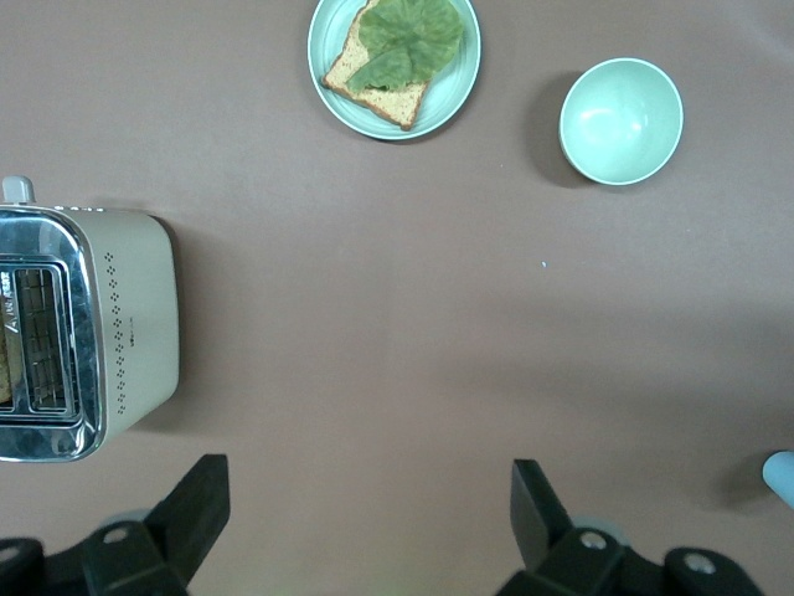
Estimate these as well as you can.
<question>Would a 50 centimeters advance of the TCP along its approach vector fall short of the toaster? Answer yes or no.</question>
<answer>No.</answer>
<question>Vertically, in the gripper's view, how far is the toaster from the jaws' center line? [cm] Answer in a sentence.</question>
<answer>Jog 1.6 centimeters up.</answer>
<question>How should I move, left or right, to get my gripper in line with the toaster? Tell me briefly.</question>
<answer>Left, that's it.</answer>
